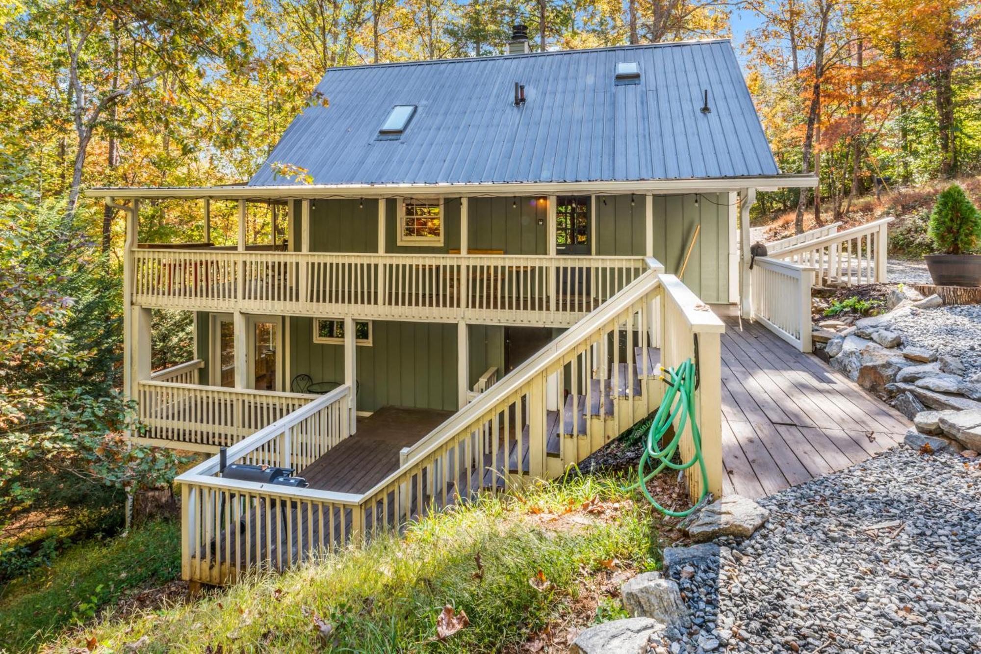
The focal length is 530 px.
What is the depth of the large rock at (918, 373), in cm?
452.0
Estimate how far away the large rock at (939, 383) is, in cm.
414.8
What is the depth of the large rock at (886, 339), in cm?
529.7
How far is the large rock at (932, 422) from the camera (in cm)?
362.0
